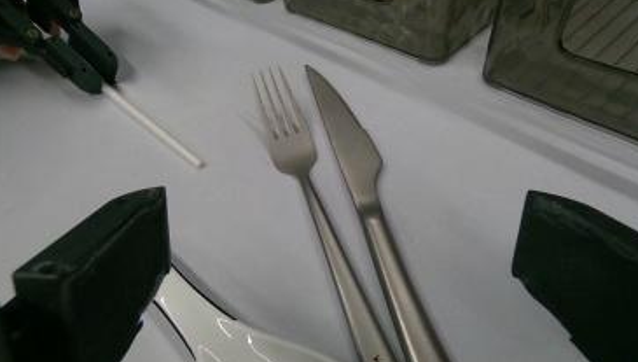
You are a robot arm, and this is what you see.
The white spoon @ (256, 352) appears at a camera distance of 0.132 metres.
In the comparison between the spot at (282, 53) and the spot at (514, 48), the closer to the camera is the spot at (514, 48).
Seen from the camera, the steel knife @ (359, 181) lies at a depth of 0.180 metres.
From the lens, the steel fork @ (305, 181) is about 0.185 metres away.
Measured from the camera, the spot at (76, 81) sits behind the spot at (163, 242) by 0.167 metres.
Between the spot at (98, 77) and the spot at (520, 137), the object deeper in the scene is the spot at (98, 77).
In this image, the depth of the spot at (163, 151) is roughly 0.216 metres.
